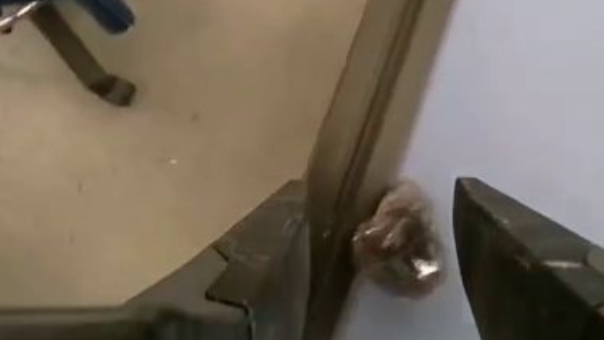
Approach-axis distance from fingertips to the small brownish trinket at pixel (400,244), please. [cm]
0.9 cm
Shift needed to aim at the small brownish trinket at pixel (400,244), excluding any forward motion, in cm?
right 0.6 cm, down 1.3 cm
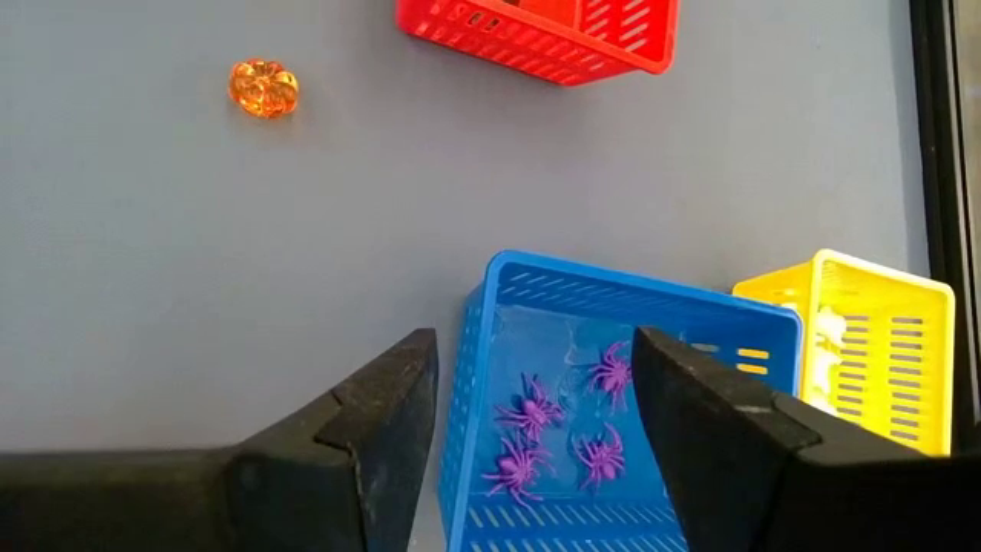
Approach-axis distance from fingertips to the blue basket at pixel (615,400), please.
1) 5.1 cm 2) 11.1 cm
2
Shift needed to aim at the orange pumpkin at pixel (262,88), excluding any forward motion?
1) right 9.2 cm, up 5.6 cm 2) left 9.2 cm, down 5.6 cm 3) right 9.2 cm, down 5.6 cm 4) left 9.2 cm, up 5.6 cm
4
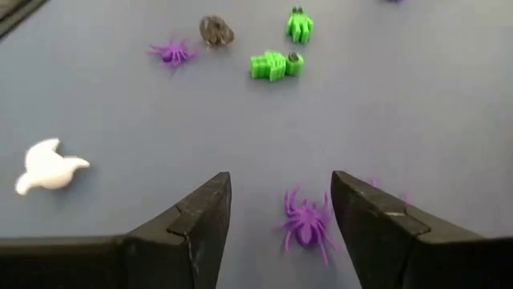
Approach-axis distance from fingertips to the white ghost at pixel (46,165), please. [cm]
0.8 cm
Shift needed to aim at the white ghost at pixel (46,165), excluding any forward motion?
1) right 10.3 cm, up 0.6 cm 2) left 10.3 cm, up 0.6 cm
2
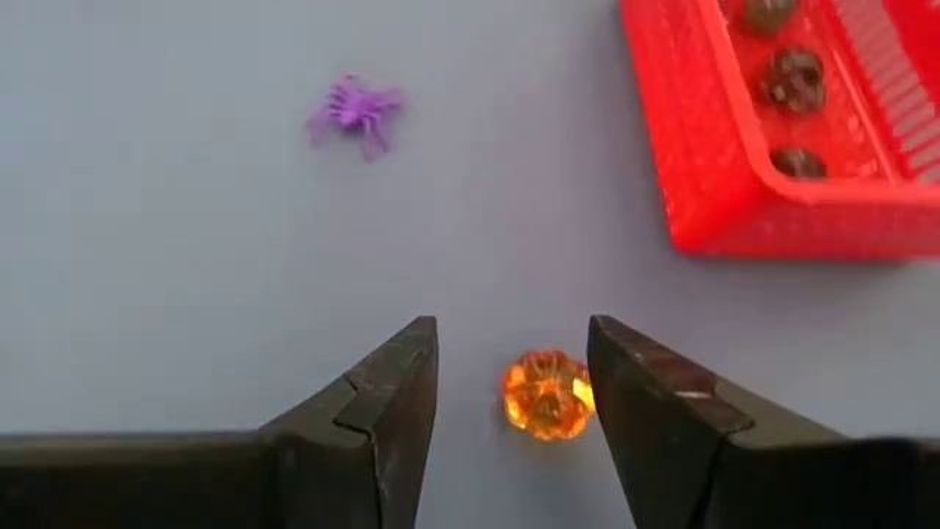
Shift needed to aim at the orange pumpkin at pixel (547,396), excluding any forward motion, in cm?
right 1.0 cm, down 1.6 cm
